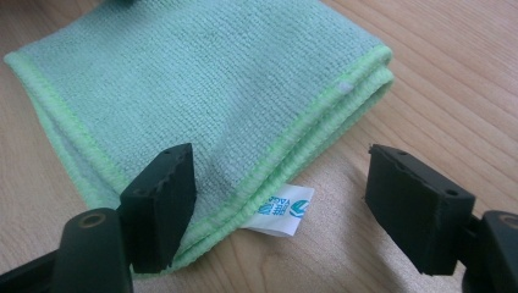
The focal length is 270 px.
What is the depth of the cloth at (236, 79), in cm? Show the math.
True size ≈ 14.0 cm
Edges: (70, 175), (344, 18)
Apparent size = √((344 - 70)² + (175 - 18)²) = 316 px
Depth = focal length · true size / apparent size = 270 · 14.0 / 316 = 12.0 cm
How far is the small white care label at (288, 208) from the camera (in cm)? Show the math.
True size ≈ 2.6 cm
Edges: (265, 232), (309, 188)
Apparent size = √((309 - 265)² + (232 - 188)²) = 62 px
Depth = focal length · true size / apparent size = 270 · 2.6 / 62 = 11.3 cm
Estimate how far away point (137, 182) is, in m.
0.068
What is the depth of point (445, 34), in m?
0.145
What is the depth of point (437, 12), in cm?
15.2
